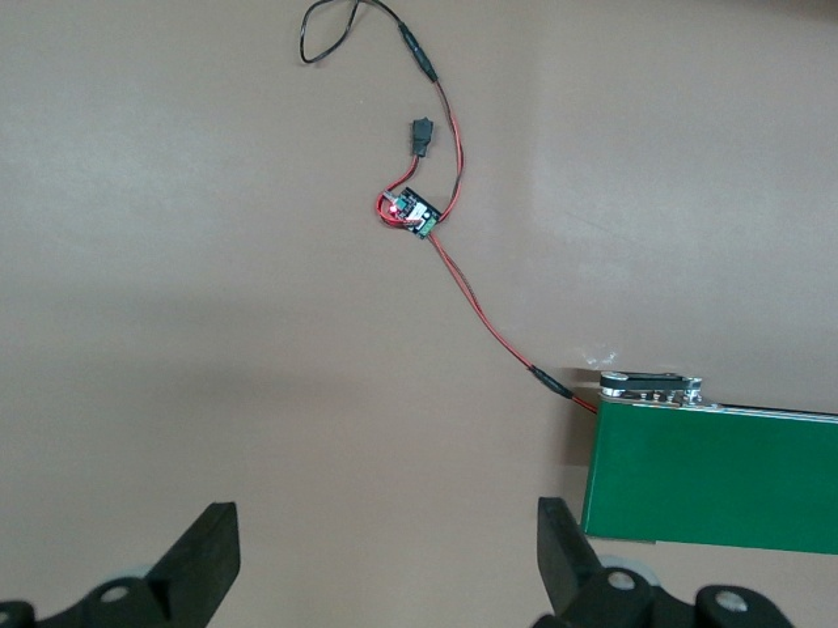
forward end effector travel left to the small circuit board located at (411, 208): 0.396 meters.
